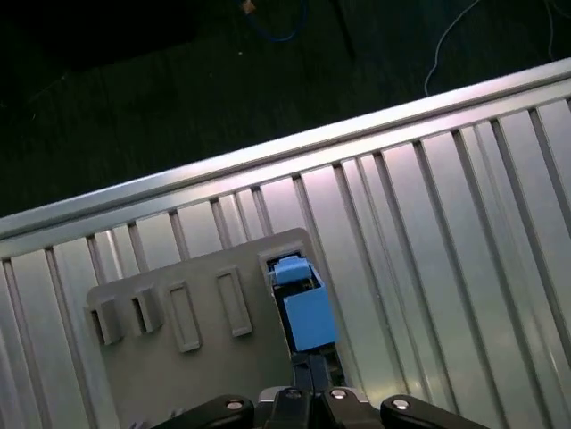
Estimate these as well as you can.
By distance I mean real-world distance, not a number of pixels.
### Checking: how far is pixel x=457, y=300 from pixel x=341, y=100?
approximately 0.968m

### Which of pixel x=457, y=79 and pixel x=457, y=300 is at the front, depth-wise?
pixel x=457, y=300

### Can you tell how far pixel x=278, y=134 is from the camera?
approximately 1.155m

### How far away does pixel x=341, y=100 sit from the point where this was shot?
approximately 1.173m

